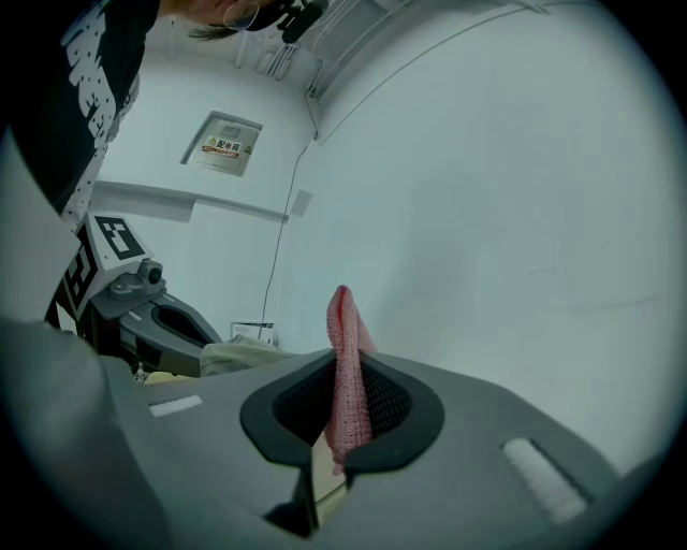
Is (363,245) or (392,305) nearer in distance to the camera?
(392,305)

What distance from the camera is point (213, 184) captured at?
813 mm

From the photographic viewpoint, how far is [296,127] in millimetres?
1153

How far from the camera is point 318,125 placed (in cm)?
126.9

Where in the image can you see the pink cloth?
(342,317)

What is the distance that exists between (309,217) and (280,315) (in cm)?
72.4

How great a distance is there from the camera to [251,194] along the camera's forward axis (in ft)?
3.181

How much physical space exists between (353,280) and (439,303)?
32.7cm

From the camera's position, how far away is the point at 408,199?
0.450m

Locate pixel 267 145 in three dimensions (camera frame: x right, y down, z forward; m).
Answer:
(-0.609, -0.992, 1.020)

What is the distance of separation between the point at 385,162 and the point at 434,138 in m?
0.203

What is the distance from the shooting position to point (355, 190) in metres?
0.673

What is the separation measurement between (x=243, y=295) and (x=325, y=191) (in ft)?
2.855

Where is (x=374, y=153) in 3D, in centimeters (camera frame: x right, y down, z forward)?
(12.7, -51.0, 60.5)

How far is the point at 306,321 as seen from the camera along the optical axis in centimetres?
85.5

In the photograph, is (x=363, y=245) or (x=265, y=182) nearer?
(x=363, y=245)

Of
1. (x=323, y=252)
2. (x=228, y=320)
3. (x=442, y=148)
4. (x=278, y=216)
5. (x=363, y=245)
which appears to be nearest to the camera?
(x=442, y=148)

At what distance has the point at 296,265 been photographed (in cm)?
104.1
